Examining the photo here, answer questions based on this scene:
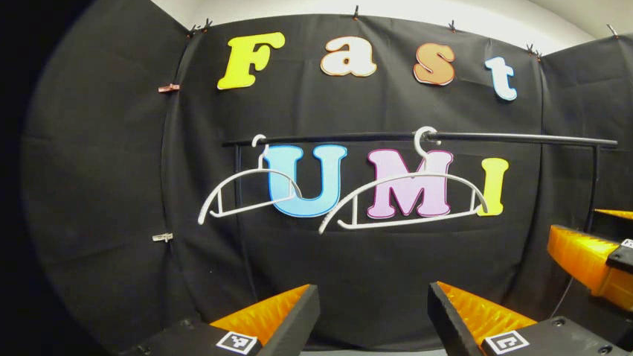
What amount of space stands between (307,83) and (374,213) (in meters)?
0.66

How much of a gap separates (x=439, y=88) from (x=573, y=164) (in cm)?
77.2

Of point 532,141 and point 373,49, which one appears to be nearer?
point 532,141

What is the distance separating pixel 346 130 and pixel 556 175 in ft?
3.47

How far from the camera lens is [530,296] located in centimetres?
69.8

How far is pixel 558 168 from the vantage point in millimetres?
678

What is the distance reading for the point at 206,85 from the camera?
93.7cm

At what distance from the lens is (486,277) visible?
2.805ft

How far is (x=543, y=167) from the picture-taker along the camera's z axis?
2.541ft

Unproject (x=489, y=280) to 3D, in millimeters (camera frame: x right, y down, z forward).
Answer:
(826, 609, 855)

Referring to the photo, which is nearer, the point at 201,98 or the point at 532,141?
the point at 532,141

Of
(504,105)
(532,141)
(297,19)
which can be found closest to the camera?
(532,141)

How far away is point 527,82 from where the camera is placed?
75.7 centimetres

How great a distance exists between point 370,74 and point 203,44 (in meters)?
0.89

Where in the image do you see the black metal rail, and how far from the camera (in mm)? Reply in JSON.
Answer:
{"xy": [509, 138], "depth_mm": 330}

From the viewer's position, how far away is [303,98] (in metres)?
0.92

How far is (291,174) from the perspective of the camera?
0.93 metres

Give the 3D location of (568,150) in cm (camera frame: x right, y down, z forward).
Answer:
(111.6, -14.4, 60.3)
